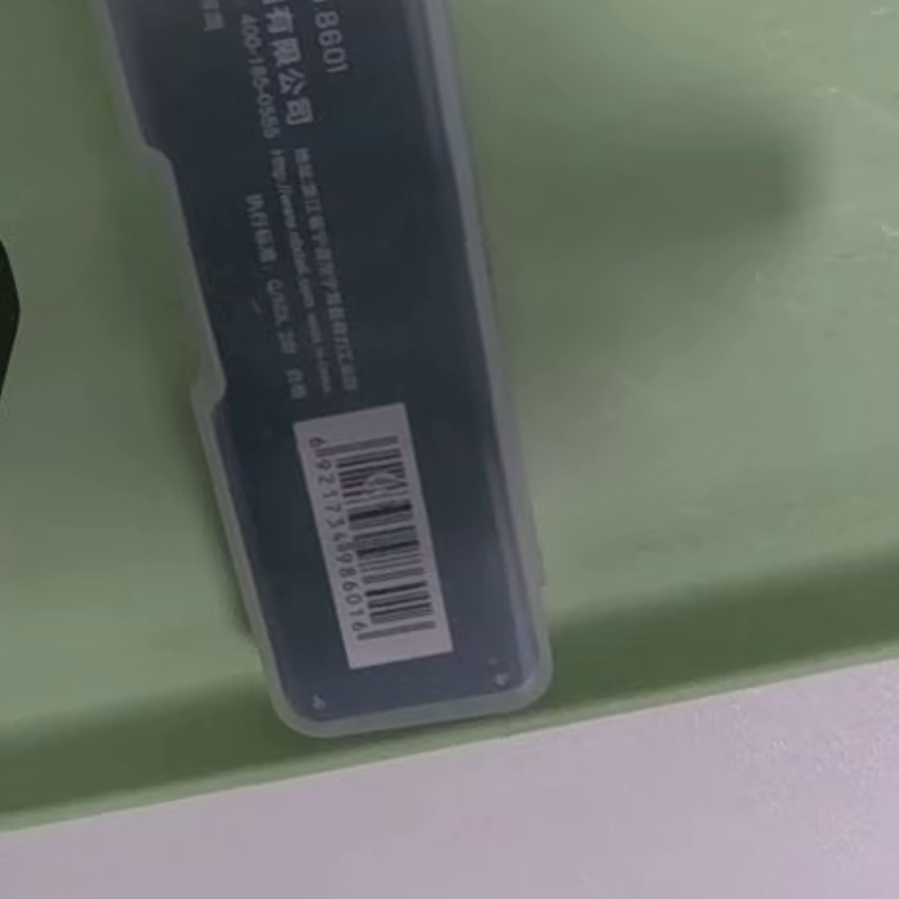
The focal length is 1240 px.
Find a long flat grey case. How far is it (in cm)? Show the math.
Pixel: (298, 183)
Edges: (174, 203), (467, 153)
Apparent span = √((467 - 174)² + (203 - 153)²) = 297 px
True span ≈ 3.2 cm
Depth = focal length · true span / apparent span = 1240 · 3.2 / 297 = 13.4 cm
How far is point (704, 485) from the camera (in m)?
0.161
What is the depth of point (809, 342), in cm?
15.4
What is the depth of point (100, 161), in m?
0.145
